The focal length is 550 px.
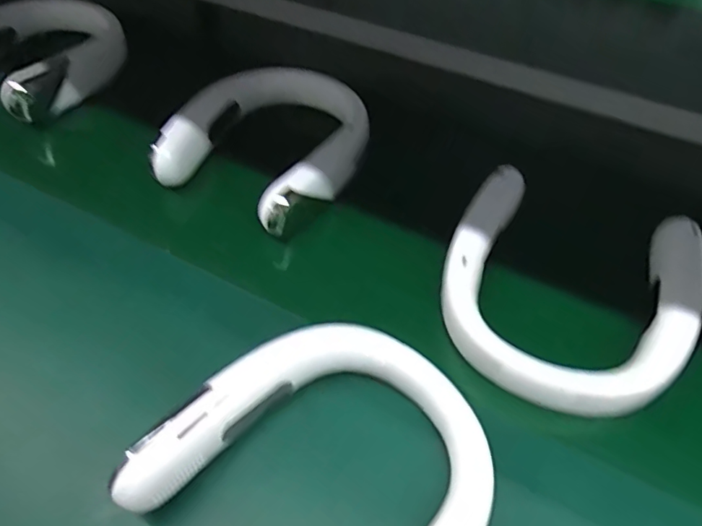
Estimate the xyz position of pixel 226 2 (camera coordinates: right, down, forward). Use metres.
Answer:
(-0.330, -0.689, 1.449)

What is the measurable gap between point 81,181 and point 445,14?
734 millimetres

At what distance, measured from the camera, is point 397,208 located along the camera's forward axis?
1.103 m

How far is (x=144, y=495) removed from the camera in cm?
33.9

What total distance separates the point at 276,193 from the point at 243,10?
1161 millimetres

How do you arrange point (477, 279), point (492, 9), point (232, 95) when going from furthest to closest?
point (492, 9) → point (232, 95) → point (477, 279)

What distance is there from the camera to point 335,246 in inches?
42.24

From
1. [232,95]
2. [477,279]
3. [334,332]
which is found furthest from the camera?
[232,95]

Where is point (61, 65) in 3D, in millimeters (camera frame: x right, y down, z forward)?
(-325, -221, 613)

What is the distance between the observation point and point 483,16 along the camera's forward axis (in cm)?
102.3

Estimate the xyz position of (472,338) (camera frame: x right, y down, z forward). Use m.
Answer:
(0.090, 0.056, 0.407)

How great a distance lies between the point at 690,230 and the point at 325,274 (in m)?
0.720

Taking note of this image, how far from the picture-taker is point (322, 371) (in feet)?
1.301

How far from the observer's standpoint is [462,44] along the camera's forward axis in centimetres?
105.3

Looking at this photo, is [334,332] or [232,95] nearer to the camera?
[334,332]

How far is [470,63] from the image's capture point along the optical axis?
1038 millimetres

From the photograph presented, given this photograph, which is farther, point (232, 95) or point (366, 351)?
point (232, 95)

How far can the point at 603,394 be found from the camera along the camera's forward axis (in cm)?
37.9

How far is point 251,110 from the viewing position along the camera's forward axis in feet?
2.103

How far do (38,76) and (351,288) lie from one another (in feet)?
2.216

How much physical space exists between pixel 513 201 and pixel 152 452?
0.356 metres

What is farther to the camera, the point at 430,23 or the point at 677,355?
the point at 430,23

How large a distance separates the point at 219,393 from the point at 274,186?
0.204 meters
